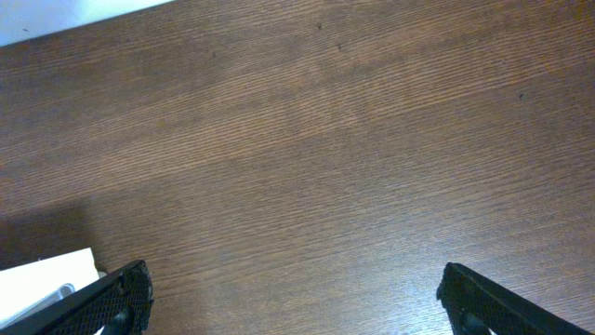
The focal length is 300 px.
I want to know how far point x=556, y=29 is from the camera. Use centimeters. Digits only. 26.2
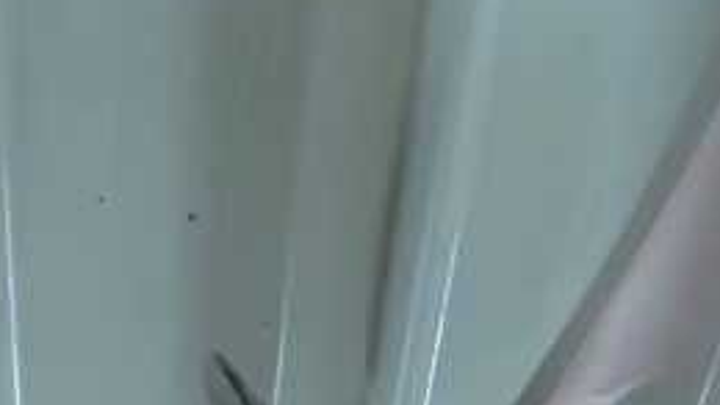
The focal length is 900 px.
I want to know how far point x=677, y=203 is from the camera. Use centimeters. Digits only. 15.7
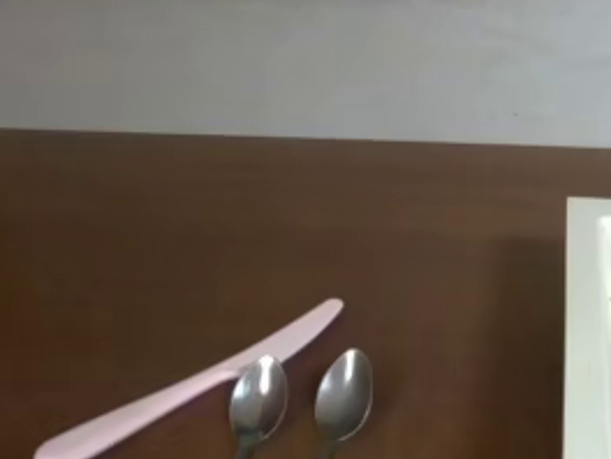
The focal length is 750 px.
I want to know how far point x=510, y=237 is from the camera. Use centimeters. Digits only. 47.6
